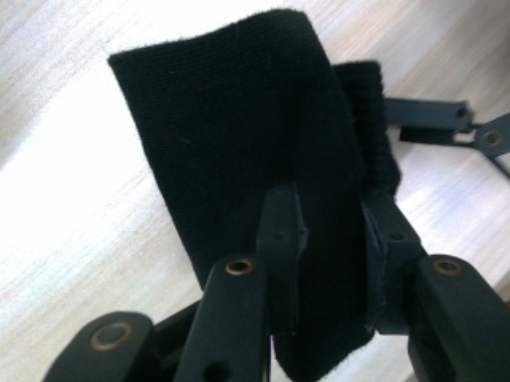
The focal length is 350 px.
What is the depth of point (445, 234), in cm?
15.9
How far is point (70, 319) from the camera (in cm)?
12.8
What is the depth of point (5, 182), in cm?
11.6
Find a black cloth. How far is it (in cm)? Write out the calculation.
Pixel: (241, 105)
Edges: (228, 25), (355, 347)
Size in pixels = sqrt((355 - 228)**2 + (347 - 25)**2) = 346 px
Real size ~ 8.8 cm
Distance from the camera = focal length * real size / size in pixels = 350 * 8.8 / 346 = 8.9 cm
